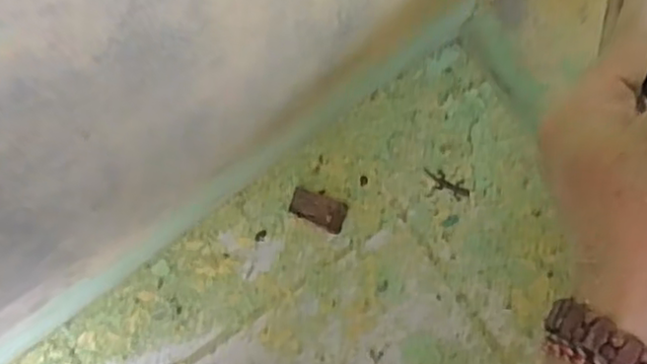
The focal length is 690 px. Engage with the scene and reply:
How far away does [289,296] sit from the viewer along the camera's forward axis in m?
0.496

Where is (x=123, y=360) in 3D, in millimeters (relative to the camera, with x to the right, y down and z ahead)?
(-142, 127, 483)

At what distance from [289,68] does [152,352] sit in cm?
26.5

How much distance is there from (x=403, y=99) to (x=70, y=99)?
1.175ft

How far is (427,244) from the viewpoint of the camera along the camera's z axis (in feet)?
1.669

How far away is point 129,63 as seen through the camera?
0.642 ft

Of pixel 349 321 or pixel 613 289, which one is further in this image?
pixel 349 321

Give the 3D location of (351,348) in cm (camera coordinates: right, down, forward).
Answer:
(2.0, 12.1, 49.4)

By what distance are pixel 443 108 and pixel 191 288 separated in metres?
0.230

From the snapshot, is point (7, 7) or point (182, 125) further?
point (182, 125)

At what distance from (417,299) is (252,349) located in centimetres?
12.5

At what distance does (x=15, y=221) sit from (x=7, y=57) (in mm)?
112

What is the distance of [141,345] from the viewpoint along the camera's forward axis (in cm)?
48.5

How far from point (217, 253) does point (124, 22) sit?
33.8 centimetres

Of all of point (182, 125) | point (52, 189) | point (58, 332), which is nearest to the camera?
point (52, 189)

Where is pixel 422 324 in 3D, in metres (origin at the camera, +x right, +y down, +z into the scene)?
(0.072, 0.104, 0.499)

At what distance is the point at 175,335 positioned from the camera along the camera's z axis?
0.487 m

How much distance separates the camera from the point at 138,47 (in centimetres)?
19.1

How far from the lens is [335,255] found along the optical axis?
502 mm

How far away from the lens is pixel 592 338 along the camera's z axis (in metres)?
0.216

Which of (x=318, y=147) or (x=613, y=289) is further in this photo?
(x=318, y=147)

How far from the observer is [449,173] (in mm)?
517

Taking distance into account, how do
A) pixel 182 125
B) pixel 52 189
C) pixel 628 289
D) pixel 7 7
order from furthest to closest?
pixel 182 125, pixel 52 189, pixel 628 289, pixel 7 7
